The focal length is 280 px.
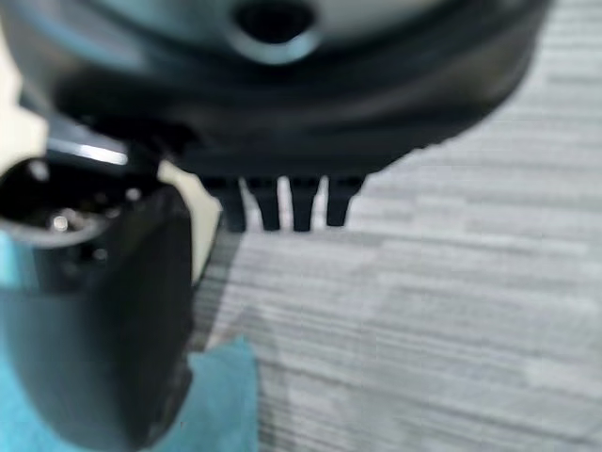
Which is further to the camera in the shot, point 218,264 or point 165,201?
point 218,264

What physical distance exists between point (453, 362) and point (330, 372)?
20.0 cm

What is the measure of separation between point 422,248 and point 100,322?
55.7cm

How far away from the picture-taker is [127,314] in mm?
75

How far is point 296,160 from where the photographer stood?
75mm

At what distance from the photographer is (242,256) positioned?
655mm

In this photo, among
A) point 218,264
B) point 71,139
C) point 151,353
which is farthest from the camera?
point 218,264

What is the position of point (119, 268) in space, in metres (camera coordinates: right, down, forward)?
(-0.043, 0.008, 0.068)

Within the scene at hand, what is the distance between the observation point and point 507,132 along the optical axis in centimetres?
60.4

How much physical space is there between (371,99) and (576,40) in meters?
0.974

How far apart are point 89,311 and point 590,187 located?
73.5cm

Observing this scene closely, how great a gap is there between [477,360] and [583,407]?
13.9cm

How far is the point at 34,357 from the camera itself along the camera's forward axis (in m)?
0.069

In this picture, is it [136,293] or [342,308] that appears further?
[342,308]

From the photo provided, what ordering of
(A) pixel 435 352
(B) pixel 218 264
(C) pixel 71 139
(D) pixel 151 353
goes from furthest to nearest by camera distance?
(B) pixel 218 264 > (A) pixel 435 352 > (D) pixel 151 353 > (C) pixel 71 139

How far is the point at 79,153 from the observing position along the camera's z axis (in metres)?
0.063

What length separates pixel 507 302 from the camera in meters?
0.468

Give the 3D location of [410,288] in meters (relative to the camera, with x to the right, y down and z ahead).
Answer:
(0.203, 0.097, 0.521)

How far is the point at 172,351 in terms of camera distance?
0.308 ft

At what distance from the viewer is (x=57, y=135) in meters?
0.060

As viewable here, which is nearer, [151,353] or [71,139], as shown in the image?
[71,139]

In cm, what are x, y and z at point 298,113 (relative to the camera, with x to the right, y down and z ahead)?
(0.0, -2.3, 5.3)

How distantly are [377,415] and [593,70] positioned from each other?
2.770 ft
